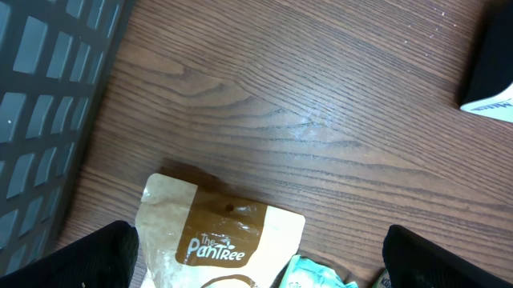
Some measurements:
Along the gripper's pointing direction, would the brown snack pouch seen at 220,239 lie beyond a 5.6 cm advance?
yes
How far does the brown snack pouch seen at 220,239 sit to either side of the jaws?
left by 0.032 m
